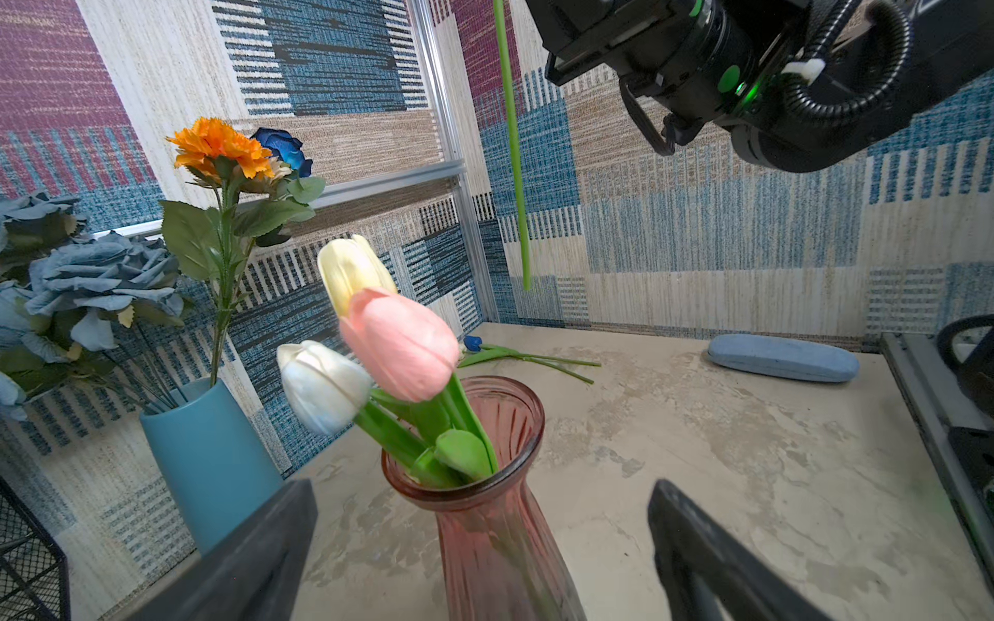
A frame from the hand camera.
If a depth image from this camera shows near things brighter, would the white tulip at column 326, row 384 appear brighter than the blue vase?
yes
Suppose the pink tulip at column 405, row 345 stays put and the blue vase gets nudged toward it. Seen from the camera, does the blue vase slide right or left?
right
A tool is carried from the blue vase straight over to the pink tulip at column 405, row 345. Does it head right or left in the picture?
right
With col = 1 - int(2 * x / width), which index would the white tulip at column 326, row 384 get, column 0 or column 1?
column 1
